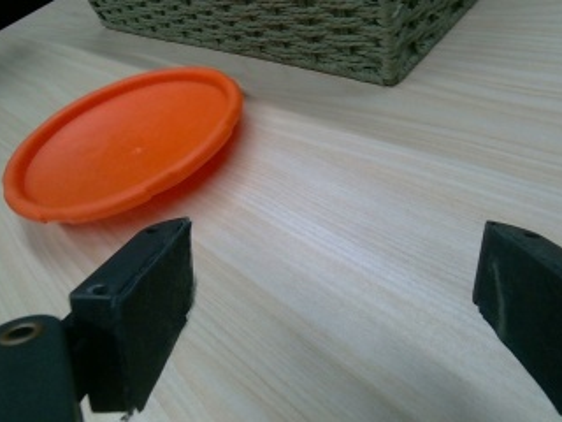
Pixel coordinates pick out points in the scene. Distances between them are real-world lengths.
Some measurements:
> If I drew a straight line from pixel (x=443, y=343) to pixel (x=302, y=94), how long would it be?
About 0.175 meters.
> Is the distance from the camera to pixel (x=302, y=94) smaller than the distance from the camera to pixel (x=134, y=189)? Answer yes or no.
No.
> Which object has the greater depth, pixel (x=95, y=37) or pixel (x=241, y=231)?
Looks like pixel (x=95, y=37).
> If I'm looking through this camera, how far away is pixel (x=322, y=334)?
Somewhere near 0.142 meters.
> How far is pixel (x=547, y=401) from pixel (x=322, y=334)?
Estimated: 0.072 meters.
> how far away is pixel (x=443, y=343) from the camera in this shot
0.127 meters or so.
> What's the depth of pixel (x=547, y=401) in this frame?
0.109 meters.
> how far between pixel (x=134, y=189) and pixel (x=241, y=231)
Estimated: 0.057 meters.
